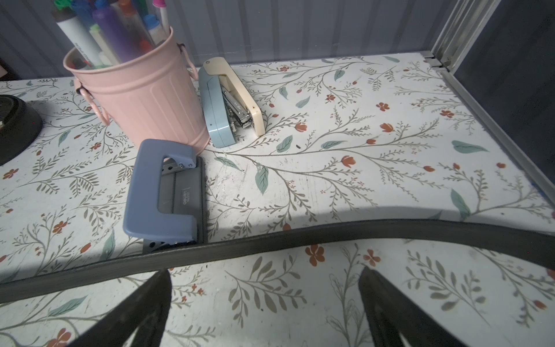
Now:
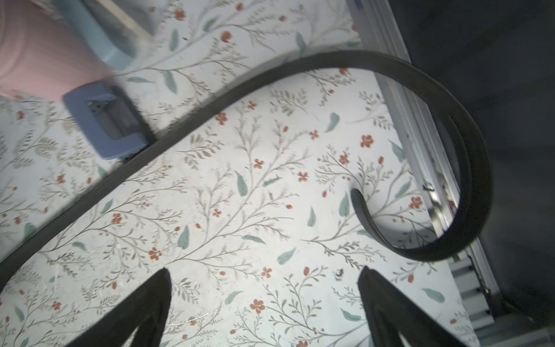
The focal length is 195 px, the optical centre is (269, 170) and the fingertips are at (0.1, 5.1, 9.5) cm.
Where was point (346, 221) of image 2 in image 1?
out of view
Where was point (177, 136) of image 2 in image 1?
[240, 247]
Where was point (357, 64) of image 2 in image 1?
out of view
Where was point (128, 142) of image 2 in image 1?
[172, 225]
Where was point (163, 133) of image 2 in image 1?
[221, 235]
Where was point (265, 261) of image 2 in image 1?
out of view
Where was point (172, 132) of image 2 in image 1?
[233, 240]
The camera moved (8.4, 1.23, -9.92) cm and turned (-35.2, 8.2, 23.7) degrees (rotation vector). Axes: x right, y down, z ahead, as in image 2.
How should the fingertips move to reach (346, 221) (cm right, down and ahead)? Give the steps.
Same point in image 1: out of view, so can't triangulate
Depth ~ 26.1 cm
Right of the camera ~ 10.3 cm
Down from the camera ~ 6.4 cm
Offset = (right, down, depth) - fingertips = (10.3, 6.4, 26.1) - (0.1, 5.1, 9.5) = (10.2, 1.3, 16.6) cm
Between the fingers? no
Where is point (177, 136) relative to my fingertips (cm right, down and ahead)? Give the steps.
Same point in image 1: (240, 247)
Lens distortion: small
Without the rotation = (240, 247) rotated by (35.2, -8.2, -23.7) degrees = (221, 137)
Shift in x = 221 - 177 = 44 px
Pixels from centre = 221 - 269 = -48 px
Depth = (focal length * move right - pixels from centre * move ahead) / shift = (195 * 8.4 - (-48) * (-9.92)) / 44 = (1638 - 476.16) / 44 = 1161.84 / 44 = 26.4 cm
Right of the camera ~ -12.5 cm
Down from the camera ~ -4.2 cm
Offset = (right, down, depth) - fingertips = (-12.5, -4.2, 26.4) - (0.1, 5.1, 9.5) = (-12.6, -9.3, 16.9) cm
Between the fingers? no
